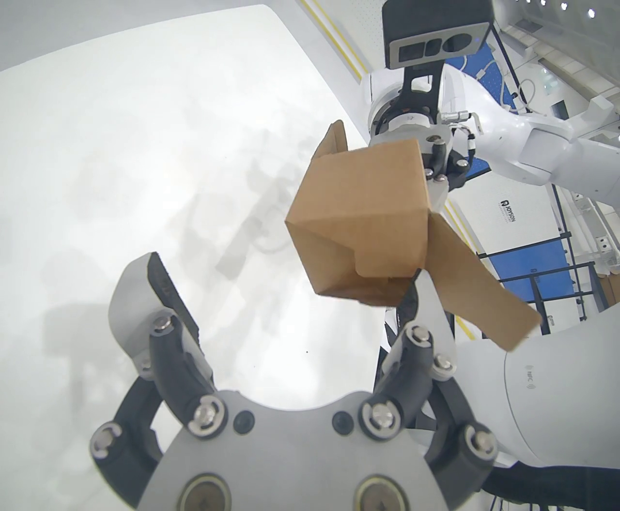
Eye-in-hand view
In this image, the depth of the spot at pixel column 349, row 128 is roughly fifty-seven centimetres.
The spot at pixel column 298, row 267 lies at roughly thirty-four centimetres from the camera.
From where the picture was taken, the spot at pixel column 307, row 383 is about thirty centimetres away.
